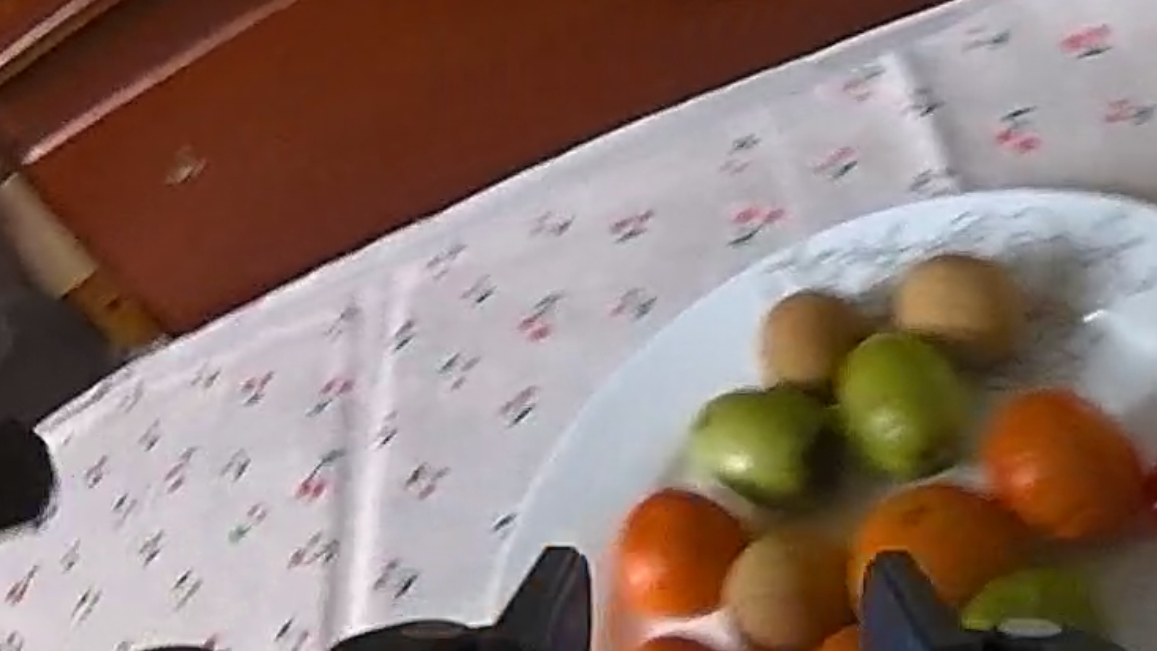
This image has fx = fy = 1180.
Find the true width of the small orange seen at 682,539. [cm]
To grasp the small orange seen at 682,539, the gripper must open about 2.5 cm.
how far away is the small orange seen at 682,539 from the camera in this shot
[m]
From the lens, the small orange seen at 682,539 is about 0.246 m away.
